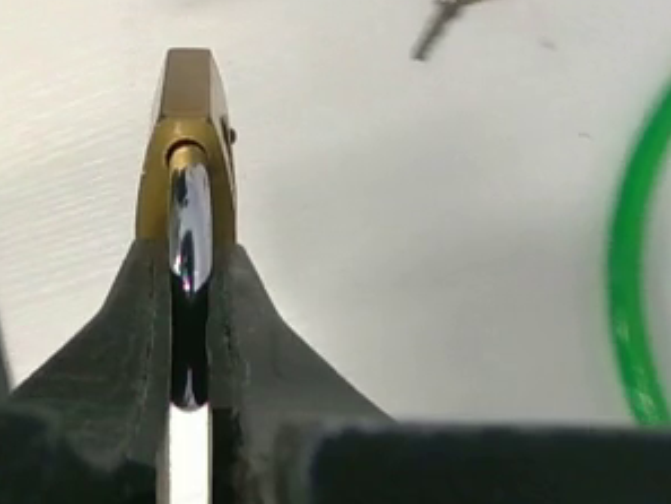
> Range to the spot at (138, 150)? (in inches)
13.7
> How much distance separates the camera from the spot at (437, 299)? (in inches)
13.3
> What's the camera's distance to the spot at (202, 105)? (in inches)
5.9
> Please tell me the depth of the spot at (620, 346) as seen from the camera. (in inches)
12.8
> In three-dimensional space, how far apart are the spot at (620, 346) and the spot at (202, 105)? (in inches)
8.6
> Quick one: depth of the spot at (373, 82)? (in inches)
13.7
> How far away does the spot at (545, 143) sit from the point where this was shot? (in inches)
13.5
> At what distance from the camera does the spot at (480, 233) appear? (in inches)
13.4
